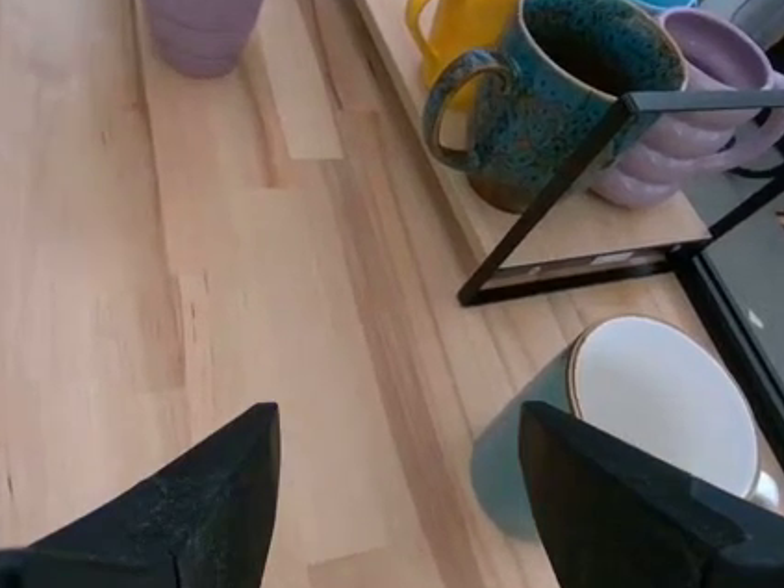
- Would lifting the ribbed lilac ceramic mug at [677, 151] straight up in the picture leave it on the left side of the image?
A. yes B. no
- B
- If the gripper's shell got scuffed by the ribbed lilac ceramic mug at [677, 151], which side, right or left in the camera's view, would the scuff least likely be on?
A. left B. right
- A
